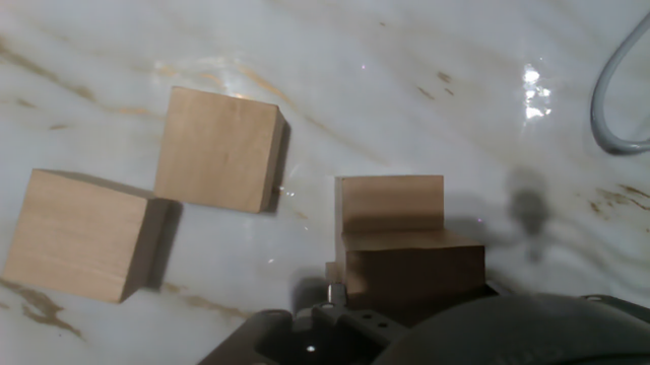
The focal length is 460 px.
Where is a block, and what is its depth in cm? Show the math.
Pixel: (221, 137)
Edges: (210, 205), (230, 97)
Size in pixels = sqrt((230 - 210)^2 + (205 - 97)^2) = 110 px
Physical size: about 5.9 cm
Depth = focal length * physical size / size in pixels = 460 * 5.9 / 110 = 24.7 cm
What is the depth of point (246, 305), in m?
0.31
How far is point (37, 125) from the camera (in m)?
0.29
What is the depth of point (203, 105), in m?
0.24
